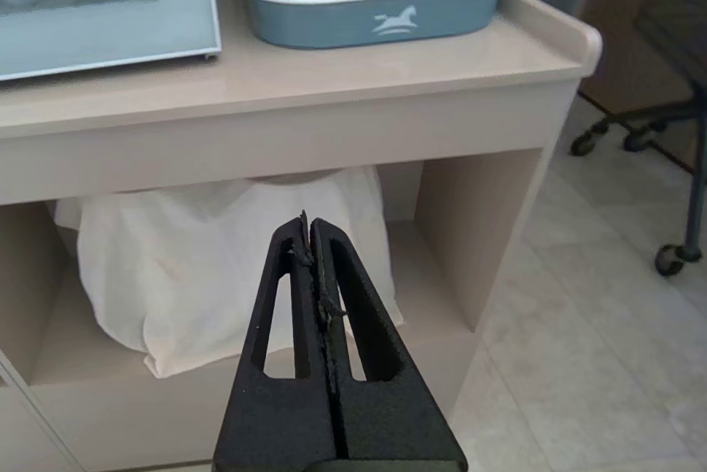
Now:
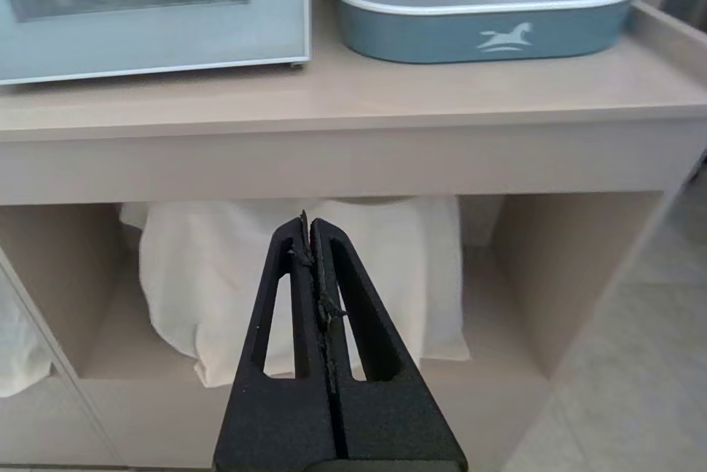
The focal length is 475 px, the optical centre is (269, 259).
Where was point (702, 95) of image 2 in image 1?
[562, 62]
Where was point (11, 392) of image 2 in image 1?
out of view
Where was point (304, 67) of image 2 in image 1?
[218, 58]
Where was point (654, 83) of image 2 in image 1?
[522, 54]
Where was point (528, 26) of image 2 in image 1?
[414, 9]
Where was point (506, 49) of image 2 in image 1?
[397, 32]
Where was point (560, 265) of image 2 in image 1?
[472, 227]
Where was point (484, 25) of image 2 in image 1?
[377, 10]
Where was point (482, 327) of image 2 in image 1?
[413, 294]
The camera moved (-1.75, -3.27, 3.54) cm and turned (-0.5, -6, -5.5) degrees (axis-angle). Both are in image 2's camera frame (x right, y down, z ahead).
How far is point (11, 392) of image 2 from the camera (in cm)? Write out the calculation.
Same point in image 1: out of view, so can't triangulate
Depth: about 84.6 cm
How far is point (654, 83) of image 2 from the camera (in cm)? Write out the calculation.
Same point in image 1: (522, 54)
Lens distortion: small
Corrected for the turn = (522, 54) rotated by (0.5, 6, 5.5) degrees = (612, 65)
Parallax in x = 612 - 654 = -42 px
Pixels from centre = 612 - 269 = 343 px
Depth = (focal length * move right - pixels from centre * move ahead) / parallax = (475 * (-1.75) - 343 * 3.54) / (-42) = (-831.25 - 1214.22) / (-42) = -2045.47 / (-42) = 48.7 cm
